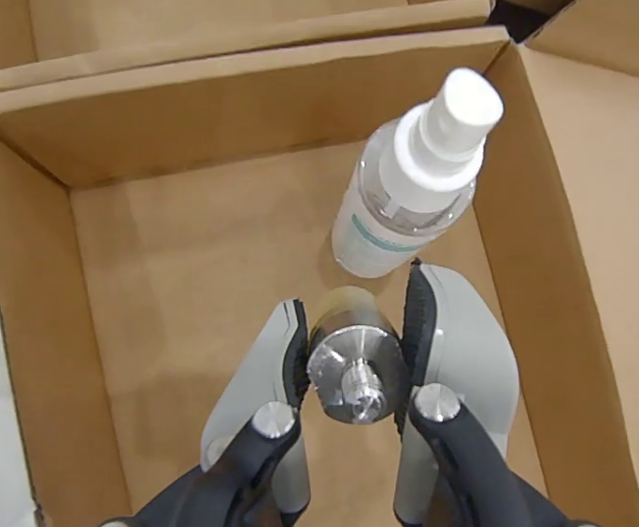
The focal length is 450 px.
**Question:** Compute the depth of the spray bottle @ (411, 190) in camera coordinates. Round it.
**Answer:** 13 cm.

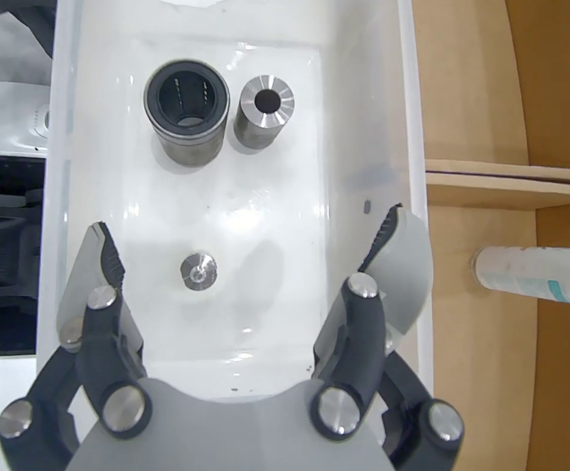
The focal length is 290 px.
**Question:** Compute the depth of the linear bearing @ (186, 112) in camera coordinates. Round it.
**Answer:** 21 cm.

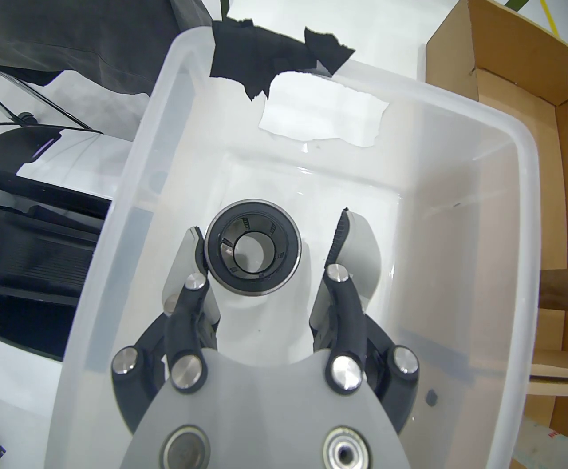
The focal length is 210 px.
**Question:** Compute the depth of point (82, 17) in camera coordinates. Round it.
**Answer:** 23 cm.

